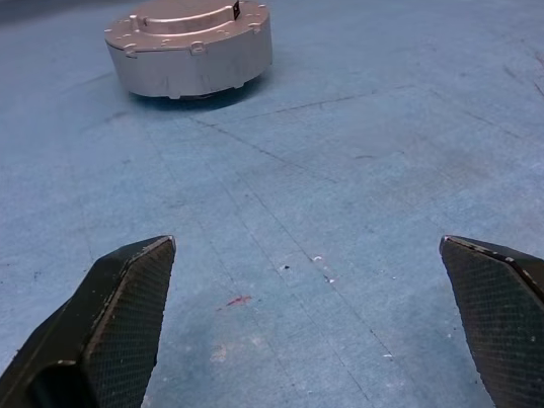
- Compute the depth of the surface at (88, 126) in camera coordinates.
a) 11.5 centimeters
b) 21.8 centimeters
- b
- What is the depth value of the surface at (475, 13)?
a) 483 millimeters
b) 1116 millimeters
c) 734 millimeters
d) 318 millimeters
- d
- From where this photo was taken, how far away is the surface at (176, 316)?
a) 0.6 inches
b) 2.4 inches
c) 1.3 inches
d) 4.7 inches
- d
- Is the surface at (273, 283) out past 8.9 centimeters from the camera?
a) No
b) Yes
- b
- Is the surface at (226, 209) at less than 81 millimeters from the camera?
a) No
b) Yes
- a
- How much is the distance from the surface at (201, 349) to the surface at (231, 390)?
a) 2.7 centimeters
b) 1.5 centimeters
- b
